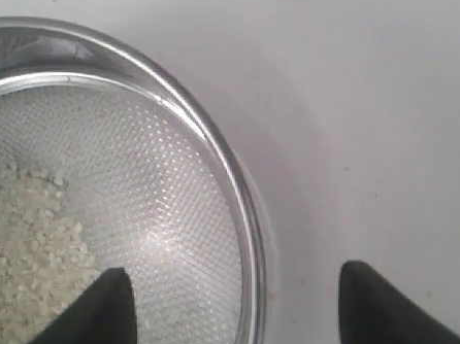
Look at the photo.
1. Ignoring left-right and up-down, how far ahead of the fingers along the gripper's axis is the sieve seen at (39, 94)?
Around 130 mm forward.
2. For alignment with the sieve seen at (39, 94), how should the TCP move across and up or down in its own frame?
You'd move 82 mm to the left and 29 mm up.
